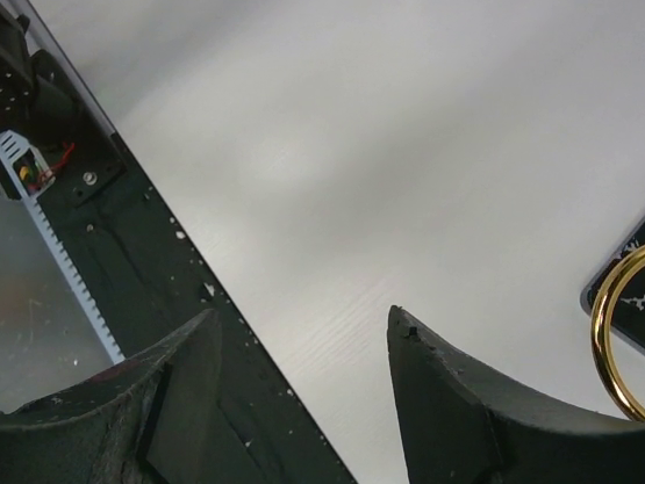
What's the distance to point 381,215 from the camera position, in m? around 0.407 meters
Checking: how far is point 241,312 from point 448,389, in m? around 0.346 meters
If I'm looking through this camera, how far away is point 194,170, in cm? around 45.7 centimeters
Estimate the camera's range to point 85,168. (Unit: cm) around 47.4 centimeters
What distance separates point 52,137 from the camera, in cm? around 47.2 centimeters
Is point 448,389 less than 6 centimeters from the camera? no
